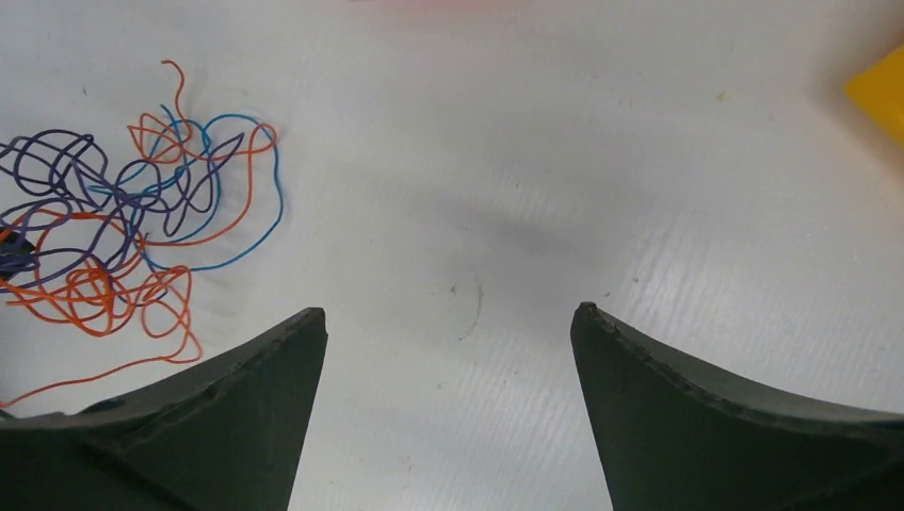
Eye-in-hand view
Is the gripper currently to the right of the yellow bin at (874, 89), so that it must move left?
No
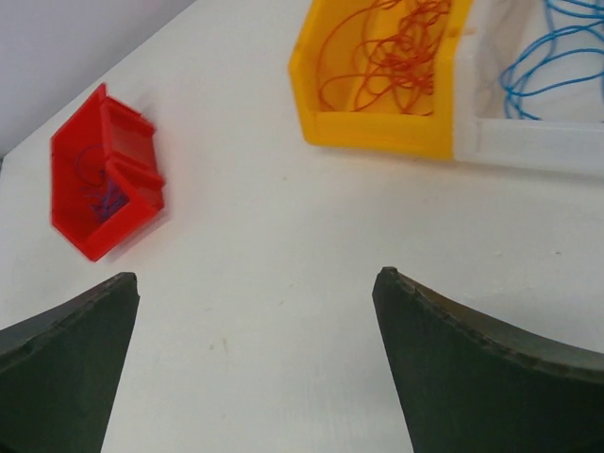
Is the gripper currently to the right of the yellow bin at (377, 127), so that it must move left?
No
